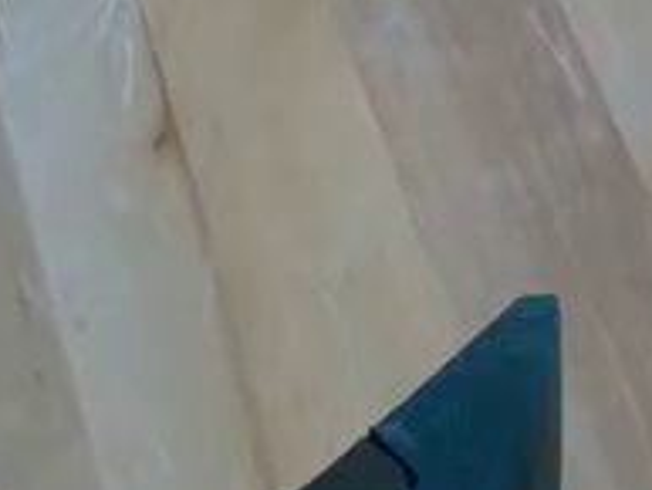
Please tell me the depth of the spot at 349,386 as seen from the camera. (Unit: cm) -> 21.5
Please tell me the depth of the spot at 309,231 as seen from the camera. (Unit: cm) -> 22.4
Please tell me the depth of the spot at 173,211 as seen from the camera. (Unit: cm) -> 24.5
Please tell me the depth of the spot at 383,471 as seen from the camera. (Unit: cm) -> 7.2
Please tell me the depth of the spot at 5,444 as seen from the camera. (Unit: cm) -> 26.6
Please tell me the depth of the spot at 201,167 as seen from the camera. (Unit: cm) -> 24.2
